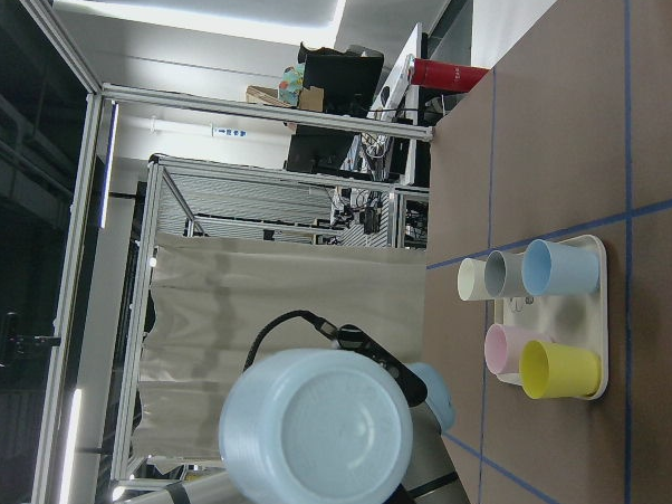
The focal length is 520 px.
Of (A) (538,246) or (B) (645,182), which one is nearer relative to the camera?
(B) (645,182)

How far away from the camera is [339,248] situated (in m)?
2.005

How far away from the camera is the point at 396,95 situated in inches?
91.59

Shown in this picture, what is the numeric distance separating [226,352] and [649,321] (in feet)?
5.058

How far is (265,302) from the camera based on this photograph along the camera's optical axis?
1945mm

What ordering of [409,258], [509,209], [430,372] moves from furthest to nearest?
[409,258] → [509,209] → [430,372]

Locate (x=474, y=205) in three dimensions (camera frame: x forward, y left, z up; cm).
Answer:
(113.0, -30.4, 10.3)

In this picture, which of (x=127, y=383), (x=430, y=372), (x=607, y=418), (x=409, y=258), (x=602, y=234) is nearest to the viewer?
(x=430, y=372)

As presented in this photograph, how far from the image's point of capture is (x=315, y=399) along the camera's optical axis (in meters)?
0.263

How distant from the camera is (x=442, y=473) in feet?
1.590

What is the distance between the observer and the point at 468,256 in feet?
3.739

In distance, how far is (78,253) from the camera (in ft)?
4.203

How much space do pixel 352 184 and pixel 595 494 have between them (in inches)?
62.68

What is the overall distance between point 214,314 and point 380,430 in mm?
1726

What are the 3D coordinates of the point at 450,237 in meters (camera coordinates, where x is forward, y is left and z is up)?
(1.260, -0.279, 0.035)

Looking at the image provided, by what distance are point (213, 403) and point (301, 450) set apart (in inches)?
68.16

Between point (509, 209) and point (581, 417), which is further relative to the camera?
point (509, 209)

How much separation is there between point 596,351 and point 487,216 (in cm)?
43.8

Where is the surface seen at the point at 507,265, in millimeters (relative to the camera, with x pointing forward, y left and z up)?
(775, -257, -20)

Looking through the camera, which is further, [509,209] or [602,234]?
[509,209]

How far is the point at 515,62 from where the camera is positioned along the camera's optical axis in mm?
1001

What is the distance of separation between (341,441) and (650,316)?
1.617 ft

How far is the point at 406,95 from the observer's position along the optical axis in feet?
7.286
